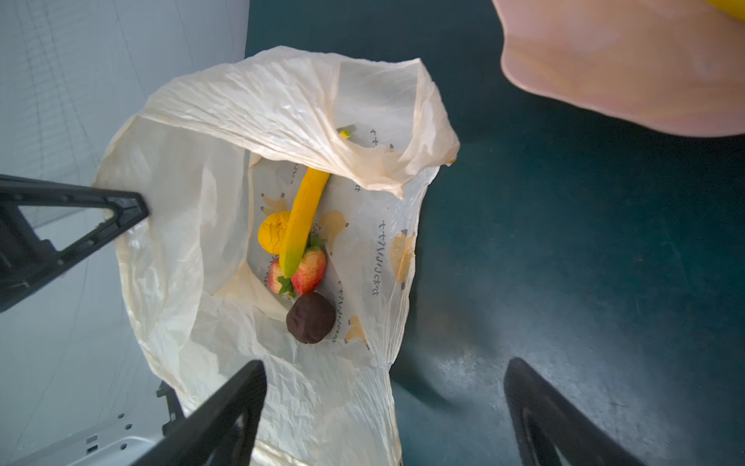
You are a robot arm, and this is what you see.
**Question:** Q: lateral offset of the dark brown ball from the end effector's fingertips. (in inches)
**Answer:** Left 3.5 in

**Question:** Tell me how much farther the gripper must advance to line up with the banana. (in inches)
**Answer:** 10.5 in

**Question:** Quick one: lateral offset from the jaws to the banana? (in inches)
**Answer:** Left 4.1 in

**Question:** Checking alignment with the mouth lifted: does the arm go left or right?
**Answer:** Left

**Question:** Would the hand remain short of the orange round fruit following a 4 in forward move along its axis?
**Answer:** Yep

**Question:** Is the orange round fruit leftward or rightward of the gripper?
**Answer:** Left

**Question:** How far does the hand have to reach forward to get level with the dark brown ball? (in inches)
**Answer:** 7.7 in

